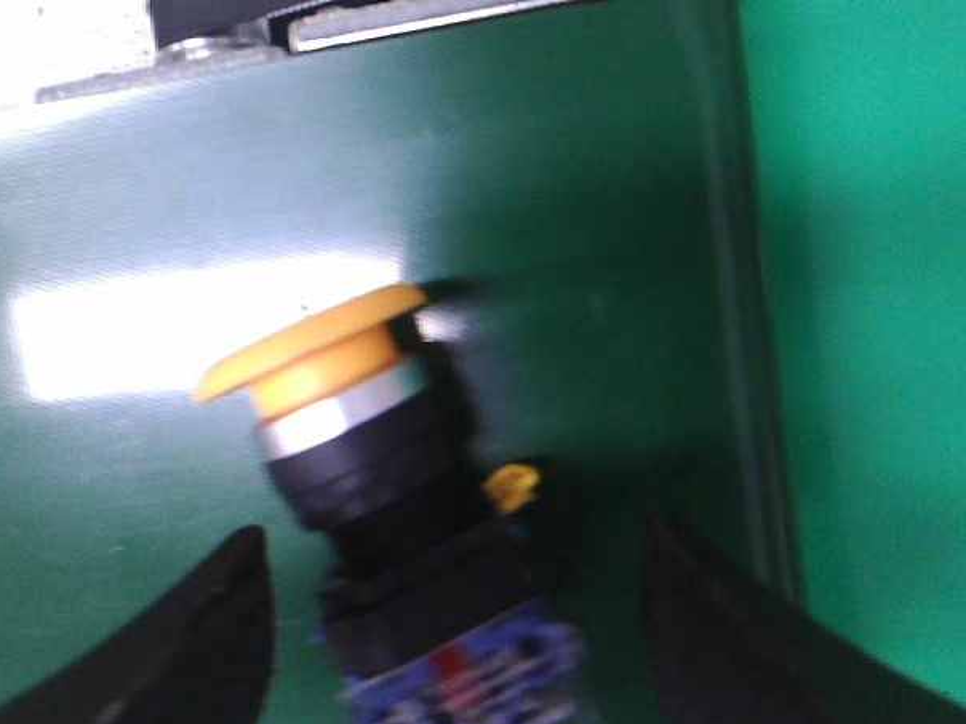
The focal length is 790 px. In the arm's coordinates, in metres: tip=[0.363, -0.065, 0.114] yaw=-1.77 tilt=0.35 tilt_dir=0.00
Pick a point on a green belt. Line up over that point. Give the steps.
Green belt: at (582, 208)
Going straight down, the gripper lands at: (472, 562)
Offset right in the image ≈ 0.020 m
Offset up in the image ≈ 0.060 m
Image right, in the arm's axes = (cos(yaw), sin(yaw)) = (cos(-1.77), sin(-1.77)) = (-0.198, -0.980)
Image up, in the arm's axes = (-sin(yaw), cos(yaw)) = (0.980, -0.198)
Move = offset right · image right + offset up · image up = 0.020 · (-0.198, -0.980) + 0.060 · (0.980, -0.198) = (0.055, -0.031) m
Target = tip + move = (0.363, -0.065) + (0.055, -0.031) = (0.418, -0.096) m
Distance to move = √(0.055² + (-0.031)²) = 0.063 m
Lined up already (within 0.02 m)? 0.063 ≥ 0.02, so no
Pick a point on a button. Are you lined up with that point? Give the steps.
Button: at (375, 528)
Going straight down, the gripper lands at: (472, 562)
Offset right in the image ≈ -0.016 m
Offset up in the image ≈ 0.005 m
Image right, in the arm's axes = (cos(yaw), sin(yaw)) = (cos(-1.77), sin(-1.77)) = (-0.198, -0.980)
Image up, in the arm's axes = (-sin(yaw), cos(yaw)) = (0.980, -0.198)
Move = offset right · image right + offset up · image up = -0.016 · (-0.198, -0.980) + 0.005 · (0.980, -0.198) = (0.008, 0.015) m
Target = tip + move = (0.363, -0.065) + (0.008, 0.015) = (0.371, -0.050) m
Distance to move = √(0.008² + 0.015²) = 0.017 m
Lined up (within 0.02 m)? 0.017 < 0.02, so yes
